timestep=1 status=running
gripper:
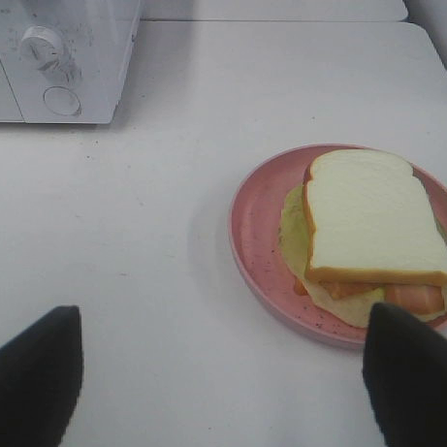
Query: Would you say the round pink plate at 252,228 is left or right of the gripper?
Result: right
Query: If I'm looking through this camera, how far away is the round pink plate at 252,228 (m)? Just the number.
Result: 0.431
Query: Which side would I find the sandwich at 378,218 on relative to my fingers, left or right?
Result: right
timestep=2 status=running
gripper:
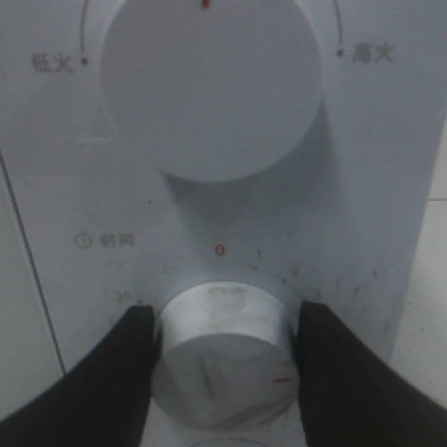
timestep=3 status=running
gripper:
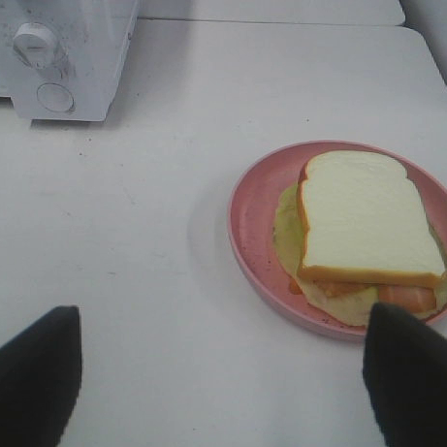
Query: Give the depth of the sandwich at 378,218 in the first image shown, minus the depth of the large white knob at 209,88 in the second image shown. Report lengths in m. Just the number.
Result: 0.305
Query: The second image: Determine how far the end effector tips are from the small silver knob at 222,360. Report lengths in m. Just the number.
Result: 0.010
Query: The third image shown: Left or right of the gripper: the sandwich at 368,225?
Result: right
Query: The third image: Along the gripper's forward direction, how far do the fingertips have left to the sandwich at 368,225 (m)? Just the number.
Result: 0.255
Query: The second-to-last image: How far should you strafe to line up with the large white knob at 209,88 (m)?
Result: left: 0.003
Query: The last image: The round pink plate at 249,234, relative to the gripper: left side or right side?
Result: right
